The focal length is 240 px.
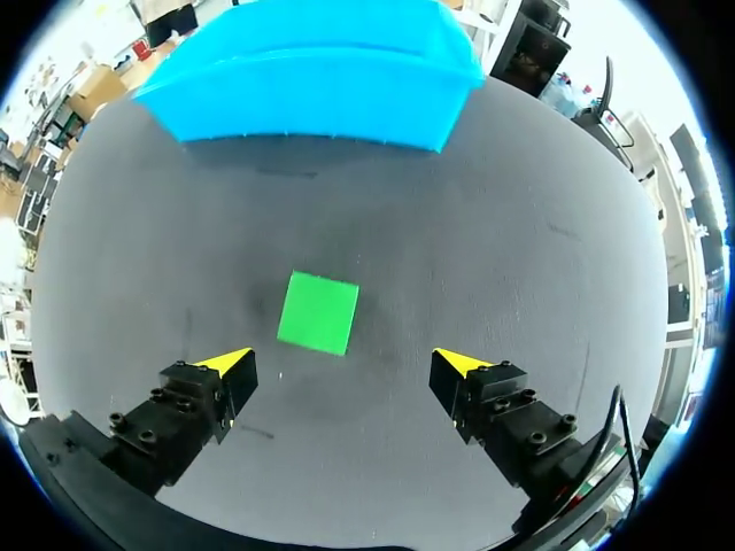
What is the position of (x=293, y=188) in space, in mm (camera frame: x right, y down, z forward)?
(-36, -47, 137)

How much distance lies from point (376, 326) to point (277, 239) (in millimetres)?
71

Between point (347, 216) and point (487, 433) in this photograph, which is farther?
point (347, 216)

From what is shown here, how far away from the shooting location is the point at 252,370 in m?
0.097

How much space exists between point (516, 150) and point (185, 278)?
256mm

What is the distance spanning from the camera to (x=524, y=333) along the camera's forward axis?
0.118 m

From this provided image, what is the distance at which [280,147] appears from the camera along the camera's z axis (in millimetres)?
144

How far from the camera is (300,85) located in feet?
0.338

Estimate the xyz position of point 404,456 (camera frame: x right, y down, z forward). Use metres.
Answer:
(0.029, 0.107, 0.105)

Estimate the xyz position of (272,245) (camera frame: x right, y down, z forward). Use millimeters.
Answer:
(-45, -13, 130)

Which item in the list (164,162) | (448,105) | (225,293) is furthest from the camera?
(164,162)

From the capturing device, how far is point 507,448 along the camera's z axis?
42 millimetres

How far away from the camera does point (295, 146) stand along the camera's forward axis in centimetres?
14.4

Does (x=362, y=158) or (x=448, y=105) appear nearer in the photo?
(x=448, y=105)

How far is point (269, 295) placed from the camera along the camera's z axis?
125 millimetres

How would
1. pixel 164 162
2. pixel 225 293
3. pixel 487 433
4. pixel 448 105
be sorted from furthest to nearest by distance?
pixel 164 162 > pixel 225 293 > pixel 448 105 > pixel 487 433

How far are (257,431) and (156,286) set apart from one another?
11.5 cm

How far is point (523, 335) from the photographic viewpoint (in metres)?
0.118

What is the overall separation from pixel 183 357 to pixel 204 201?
0.338ft

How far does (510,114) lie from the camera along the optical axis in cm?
15.4

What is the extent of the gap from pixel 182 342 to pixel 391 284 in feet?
0.432

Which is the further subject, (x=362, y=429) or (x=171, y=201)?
(x=171, y=201)
